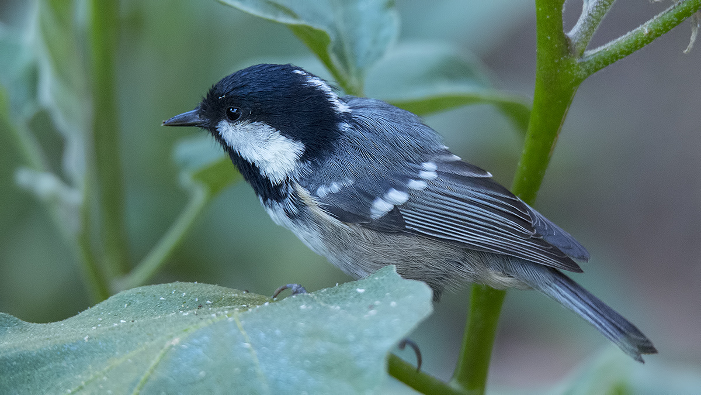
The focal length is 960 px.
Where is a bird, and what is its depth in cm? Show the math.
Pixel: (390, 194)
Edge pixels: (204, 99), (653, 349)
Apparent size = sqrt((653 - 204)^2 + (349 - 99)^2) = 514 px
Physical size ≈ 10.2 cm
Depth = focal length * physical size / apparent size = 960 * 10.2 / 514 = 19.1 cm
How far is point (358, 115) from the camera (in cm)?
19.8
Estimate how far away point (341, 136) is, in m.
0.20
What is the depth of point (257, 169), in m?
0.20
